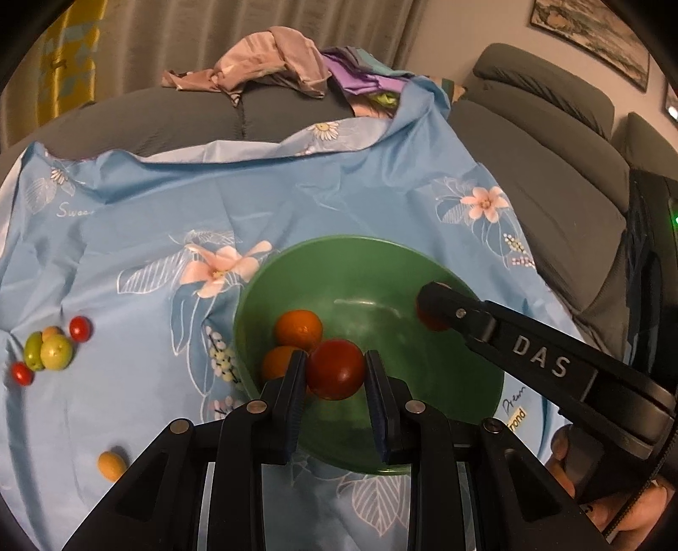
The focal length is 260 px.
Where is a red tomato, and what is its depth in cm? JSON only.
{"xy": [335, 368], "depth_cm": 10.7}
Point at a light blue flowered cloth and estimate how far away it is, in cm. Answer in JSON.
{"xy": [151, 247], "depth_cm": 27.5}
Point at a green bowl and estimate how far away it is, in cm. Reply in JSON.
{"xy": [361, 284], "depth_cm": 26.9}
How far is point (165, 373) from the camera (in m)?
0.188
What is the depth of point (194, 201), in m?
0.361
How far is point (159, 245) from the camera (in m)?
0.280
